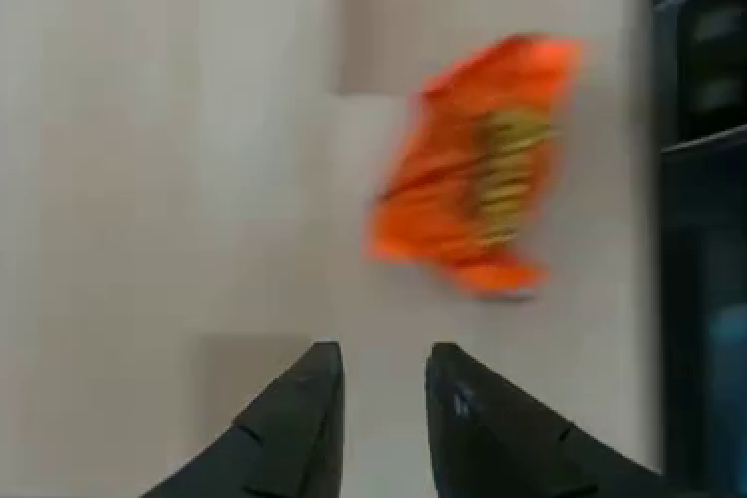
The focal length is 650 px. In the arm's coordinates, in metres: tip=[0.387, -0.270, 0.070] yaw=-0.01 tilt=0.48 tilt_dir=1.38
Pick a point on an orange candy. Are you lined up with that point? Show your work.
Orange candy: pixel (473, 168)
Going straight down, the gripper lands at: (343, 363)
Error right in the picture ≈ 0.032 m
Error up in the picture ≈ 0.052 m
Picture right, in the arm's axes = (cos(yaw), sin(yaw)) = (cos(-0.01), sin(-0.01)) = (1.000, -0.010)
Picture up, in the arm's axes = (-sin(yaw), cos(yaw)) = (0.010, 1.000)
Move = error right · picture right + error up · picture up = 0.032 · (1.000, -0.010) + 0.052 · (0.010, 1.000) = (0.033, 0.052) m
Target = tip + move = (0.387, -0.270) + (0.033, 0.052) = (0.420, -0.218) m
Distance to move = √(0.033² + 0.052²) = 0.062 m
Lined up (within 0.02 m)? 0.062 ≥ 0.02, so no
